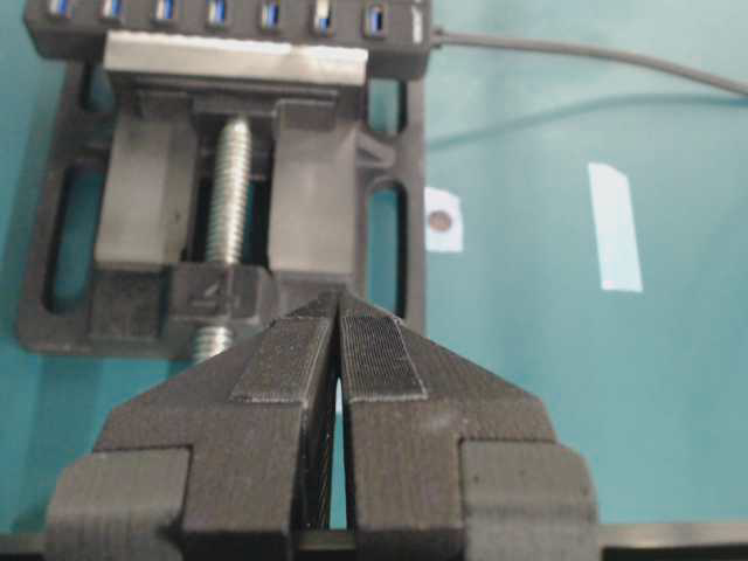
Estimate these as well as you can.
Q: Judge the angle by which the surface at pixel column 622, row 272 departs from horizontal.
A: 0 degrees.
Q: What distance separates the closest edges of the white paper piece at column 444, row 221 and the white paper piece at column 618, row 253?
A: 5.9 cm.
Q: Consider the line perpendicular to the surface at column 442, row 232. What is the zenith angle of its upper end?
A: 1 degree.
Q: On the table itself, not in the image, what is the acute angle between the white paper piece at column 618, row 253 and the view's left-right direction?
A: 90 degrees.
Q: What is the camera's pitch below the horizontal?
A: 68 degrees.
